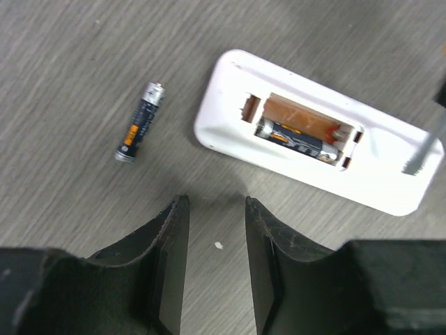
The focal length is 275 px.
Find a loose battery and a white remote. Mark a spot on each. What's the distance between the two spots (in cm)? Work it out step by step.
Loose battery: at (140, 122), depth: about 13.4 cm
White remote: at (391, 174), depth: about 14.7 cm
Offset across the image: about 13.4 cm
Depth offset = 14.7 - 13.4 = 1.3 cm
Straight-line distance = sqrt(offset across the image^2 + depth offset^2) = sqrt(13.4^2 + 1.3^2) = 13.5 cm
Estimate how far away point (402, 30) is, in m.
0.15
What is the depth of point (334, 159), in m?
0.14
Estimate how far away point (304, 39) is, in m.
0.14
